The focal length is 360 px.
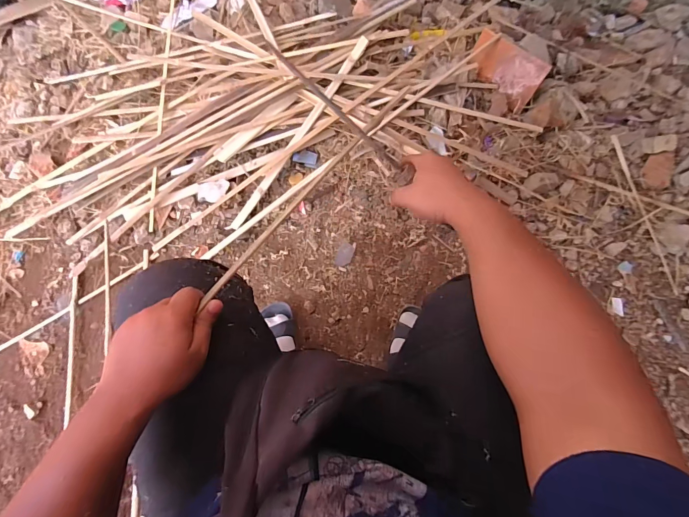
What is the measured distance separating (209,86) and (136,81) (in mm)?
230

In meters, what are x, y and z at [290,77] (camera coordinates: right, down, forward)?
(-0.133, -0.450, 0.882)

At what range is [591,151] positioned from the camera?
0.934 metres

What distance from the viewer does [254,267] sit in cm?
87.5

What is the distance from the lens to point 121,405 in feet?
1.025

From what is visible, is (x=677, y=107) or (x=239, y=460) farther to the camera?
(x=677, y=107)

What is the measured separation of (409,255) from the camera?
0.881m

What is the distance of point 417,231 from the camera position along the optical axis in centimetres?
89.9

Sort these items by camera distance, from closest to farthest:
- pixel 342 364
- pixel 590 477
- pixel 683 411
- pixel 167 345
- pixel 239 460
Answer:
pixel 590 477
pixel 239 460
pixel 167 345
pixel 342 364
pixel 683 411

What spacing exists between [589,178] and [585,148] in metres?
0.090

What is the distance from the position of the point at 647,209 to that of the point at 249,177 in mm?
992

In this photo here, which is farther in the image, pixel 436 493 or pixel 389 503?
pixel 436 493

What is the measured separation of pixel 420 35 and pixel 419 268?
0.697m

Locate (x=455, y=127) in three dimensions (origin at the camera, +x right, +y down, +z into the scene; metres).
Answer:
(0.278, -0.329, 0.895)

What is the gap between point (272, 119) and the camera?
0.904m

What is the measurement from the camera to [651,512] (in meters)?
0.203

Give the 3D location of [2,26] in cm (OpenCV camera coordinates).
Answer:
(-103.5, -70.3, 107.1)

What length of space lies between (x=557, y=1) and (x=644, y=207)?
2.281 feet

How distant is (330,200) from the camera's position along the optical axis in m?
0.919

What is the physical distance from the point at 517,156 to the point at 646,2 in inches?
25.26

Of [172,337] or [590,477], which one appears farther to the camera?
[172,337]

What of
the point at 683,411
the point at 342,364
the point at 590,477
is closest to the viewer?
the point at 590,477

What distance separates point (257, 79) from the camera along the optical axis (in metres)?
0.912
